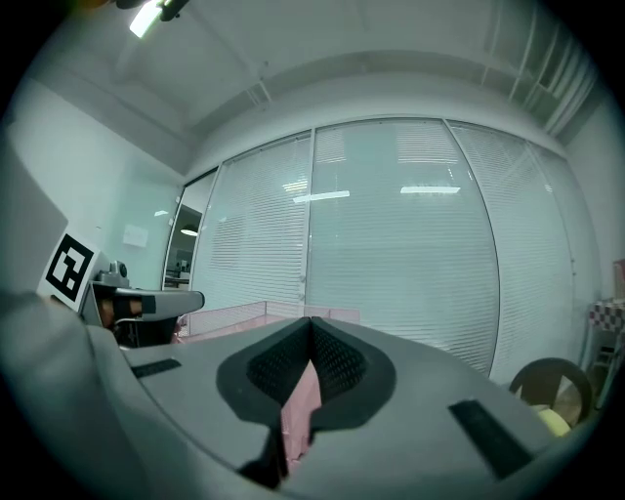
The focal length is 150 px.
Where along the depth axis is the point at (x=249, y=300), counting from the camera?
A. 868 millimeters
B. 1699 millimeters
A. 868 millimeters
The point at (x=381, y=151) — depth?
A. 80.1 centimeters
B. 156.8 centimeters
A. 80.1 centimeters
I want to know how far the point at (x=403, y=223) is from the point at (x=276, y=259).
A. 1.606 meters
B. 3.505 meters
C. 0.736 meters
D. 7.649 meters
C. 0.736 meters
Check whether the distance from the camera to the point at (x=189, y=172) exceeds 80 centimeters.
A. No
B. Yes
B. Yes
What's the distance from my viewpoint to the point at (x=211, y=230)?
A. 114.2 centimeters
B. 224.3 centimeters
A. 114.2 centimeters
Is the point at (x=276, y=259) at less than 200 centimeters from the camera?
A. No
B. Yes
B. Yes
